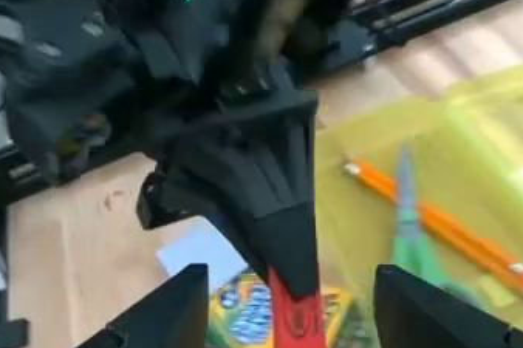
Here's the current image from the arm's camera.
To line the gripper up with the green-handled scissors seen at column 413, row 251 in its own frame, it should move 4.4 inches to the right and 4.5 inches down.
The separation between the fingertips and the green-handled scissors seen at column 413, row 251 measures 11.5 inches.
